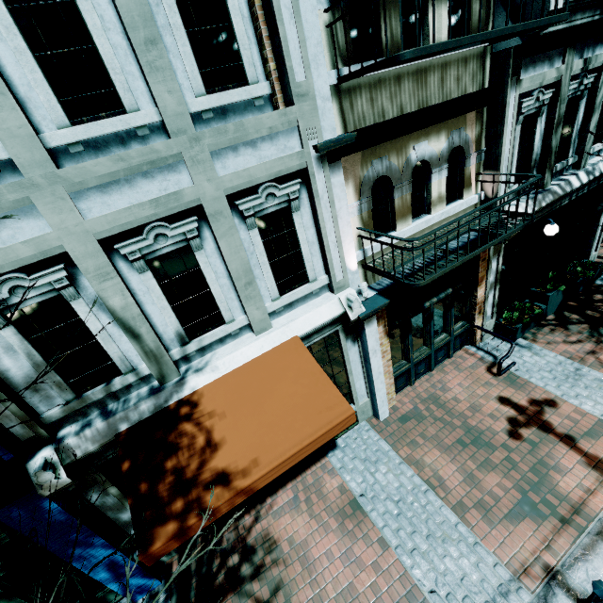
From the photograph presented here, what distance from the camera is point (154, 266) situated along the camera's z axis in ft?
13.3

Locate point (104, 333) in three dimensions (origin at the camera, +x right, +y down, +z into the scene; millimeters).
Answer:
(-2644, 423, 4039)

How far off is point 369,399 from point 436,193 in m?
4.84

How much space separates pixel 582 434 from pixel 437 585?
4.17 m

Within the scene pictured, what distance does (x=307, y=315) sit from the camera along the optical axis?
525 cm

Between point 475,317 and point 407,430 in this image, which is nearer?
point 407,430

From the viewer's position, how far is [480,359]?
822 cm

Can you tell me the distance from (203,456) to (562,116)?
9684mm

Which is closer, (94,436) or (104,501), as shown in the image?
(94,436)

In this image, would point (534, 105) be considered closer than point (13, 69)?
No

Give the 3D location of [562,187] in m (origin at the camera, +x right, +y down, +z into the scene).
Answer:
(6.39, -2.79, 7.40)

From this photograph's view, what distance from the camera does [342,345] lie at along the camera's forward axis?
6113 mm

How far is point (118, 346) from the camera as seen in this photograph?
166 inches

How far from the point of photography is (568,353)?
304 inches

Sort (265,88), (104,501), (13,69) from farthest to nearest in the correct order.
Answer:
1. (104,501)
2. (265,88)
3. (13,69)

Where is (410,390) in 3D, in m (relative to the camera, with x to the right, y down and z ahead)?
(2.86, 2.34, 7.91)

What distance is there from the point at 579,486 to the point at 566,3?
7664 mm

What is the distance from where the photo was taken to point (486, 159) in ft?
21.1

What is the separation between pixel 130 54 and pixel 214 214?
6.31 ft

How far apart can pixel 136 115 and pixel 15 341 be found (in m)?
3.06

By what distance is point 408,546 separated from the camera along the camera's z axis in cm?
523

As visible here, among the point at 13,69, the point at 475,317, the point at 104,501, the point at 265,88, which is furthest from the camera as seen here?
the point at 475,317

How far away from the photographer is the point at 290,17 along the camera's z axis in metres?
3.63
